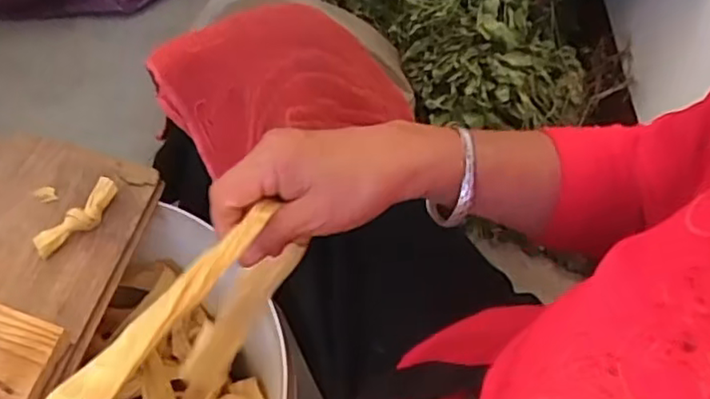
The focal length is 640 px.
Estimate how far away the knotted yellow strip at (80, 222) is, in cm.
50.8
